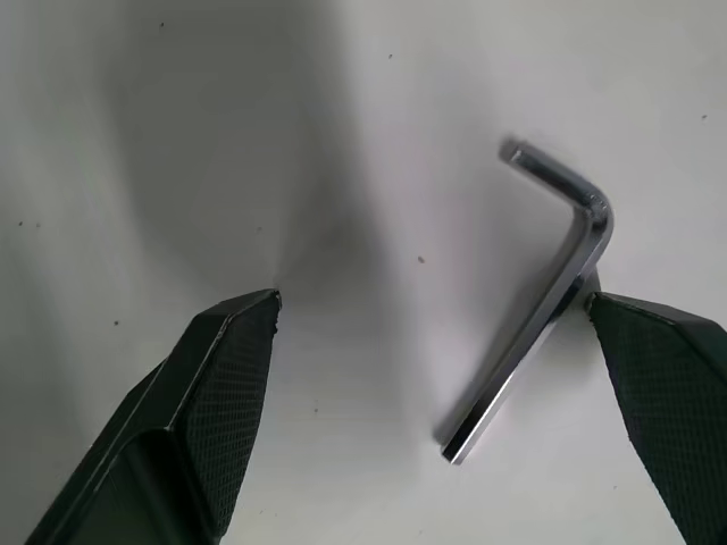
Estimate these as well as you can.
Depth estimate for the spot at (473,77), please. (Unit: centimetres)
The depth is 9.8 cm.
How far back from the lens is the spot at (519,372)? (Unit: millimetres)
The spot at (519,372) sits about 103 mm away.
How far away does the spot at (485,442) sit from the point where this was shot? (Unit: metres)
Somewhere near 0.108 m.
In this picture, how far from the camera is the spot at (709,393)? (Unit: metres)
The depth is 0.067 m.
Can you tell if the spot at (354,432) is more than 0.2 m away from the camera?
no
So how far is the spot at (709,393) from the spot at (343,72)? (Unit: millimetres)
Roughly 90 mm in a straight line.
